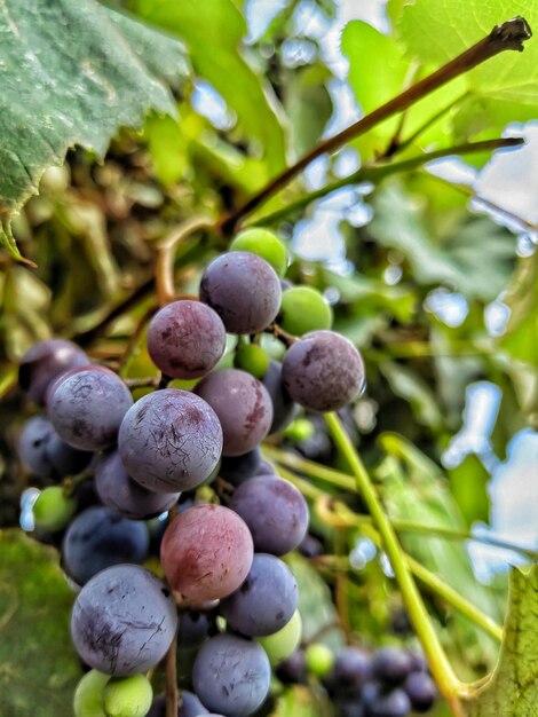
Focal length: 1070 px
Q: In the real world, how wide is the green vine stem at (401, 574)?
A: 0.003 m
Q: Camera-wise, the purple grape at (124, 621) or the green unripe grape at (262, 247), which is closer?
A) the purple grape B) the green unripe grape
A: A
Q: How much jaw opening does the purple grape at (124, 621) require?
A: 0.017 m
